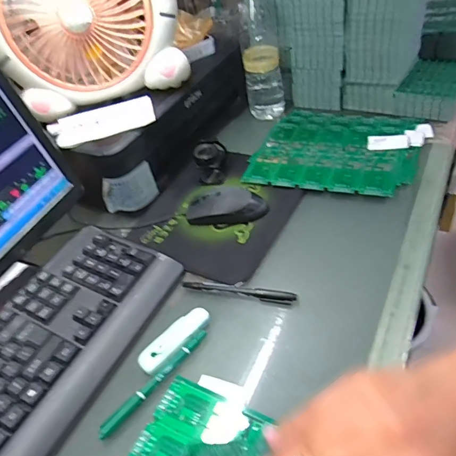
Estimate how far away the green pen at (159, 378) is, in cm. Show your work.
Opposite edges: (98, 437), (205, 330)
True size parallel to the image plane ≈ 15.3 cm
Apparent size = √((205 − 98)² + (437 − 330)²) = 151 px
Focal length ≈ 400 px
Depth = focal length × true size ÷ apparent size = 400 × 15.3 ÷ 151 = 40.5 cm
